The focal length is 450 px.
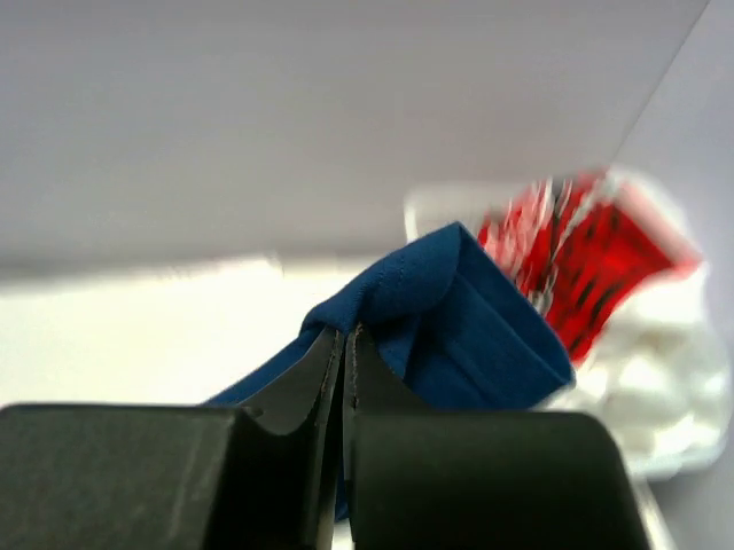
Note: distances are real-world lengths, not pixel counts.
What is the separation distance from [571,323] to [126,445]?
43.2 centimetres

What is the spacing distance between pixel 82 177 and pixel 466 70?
428mm

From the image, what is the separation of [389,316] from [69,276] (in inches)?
23.74

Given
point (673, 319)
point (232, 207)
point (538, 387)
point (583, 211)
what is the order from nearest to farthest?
point (538, 387)
point (673, 319)
point (583, 211)
point (232, 207)

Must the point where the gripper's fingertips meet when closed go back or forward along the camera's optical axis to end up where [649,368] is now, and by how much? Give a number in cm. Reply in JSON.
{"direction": "forward", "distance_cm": 22.3}

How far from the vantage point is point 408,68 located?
0.436m

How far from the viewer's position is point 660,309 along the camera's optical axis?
1.158 feet

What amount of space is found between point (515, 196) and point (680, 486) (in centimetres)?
37.0

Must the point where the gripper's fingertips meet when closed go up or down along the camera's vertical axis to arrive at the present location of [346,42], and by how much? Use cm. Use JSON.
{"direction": "up", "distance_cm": 23.6}

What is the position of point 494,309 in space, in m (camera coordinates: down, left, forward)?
(0.010, -0.046, 0.161)

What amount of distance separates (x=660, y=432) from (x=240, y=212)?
0.509 m

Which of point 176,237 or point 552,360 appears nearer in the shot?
point 552,360

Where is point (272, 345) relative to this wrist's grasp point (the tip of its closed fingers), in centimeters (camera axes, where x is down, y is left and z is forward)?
(6.1, 10.9, 39.6)

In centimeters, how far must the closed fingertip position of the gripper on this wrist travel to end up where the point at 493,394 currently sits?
5.7

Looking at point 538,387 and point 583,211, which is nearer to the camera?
point 538,387

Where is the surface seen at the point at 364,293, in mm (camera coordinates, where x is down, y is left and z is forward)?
(4, 1, 136)

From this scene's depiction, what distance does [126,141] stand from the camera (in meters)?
0.465

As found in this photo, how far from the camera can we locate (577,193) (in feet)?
1.381

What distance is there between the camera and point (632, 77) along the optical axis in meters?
0.472

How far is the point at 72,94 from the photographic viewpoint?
1.367ft

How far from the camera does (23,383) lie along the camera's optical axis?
1.641ft

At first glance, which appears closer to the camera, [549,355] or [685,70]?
[549,355]

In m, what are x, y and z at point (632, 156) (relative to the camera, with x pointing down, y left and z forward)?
(-0.145, -0.307, 0.514)

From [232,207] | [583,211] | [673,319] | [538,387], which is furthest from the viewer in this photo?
[232,207]

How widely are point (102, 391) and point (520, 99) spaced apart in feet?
1.843

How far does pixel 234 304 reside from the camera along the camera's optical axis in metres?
0.580

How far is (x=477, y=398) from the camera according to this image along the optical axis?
0.158 metres
